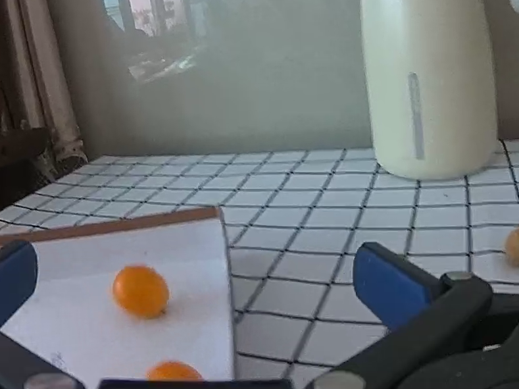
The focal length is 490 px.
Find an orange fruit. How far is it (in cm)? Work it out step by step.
Location: (141, 290)
Edges: (115, 277), (166, 303)
Apparent span = sqrt((166 - 115)**2 + (303 - 277)**2) = 57 px
Real span ~ 3.7 cm
Depth = focal length * real span / apparent span = 490 * 3.7 / 57 = 31.8 cm
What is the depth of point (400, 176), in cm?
44.9
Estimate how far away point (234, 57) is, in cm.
63.7
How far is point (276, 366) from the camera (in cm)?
24.1
